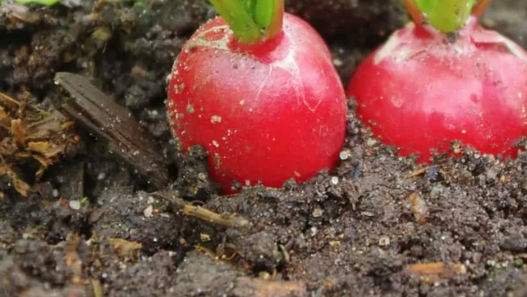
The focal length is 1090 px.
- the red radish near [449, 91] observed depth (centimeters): 17
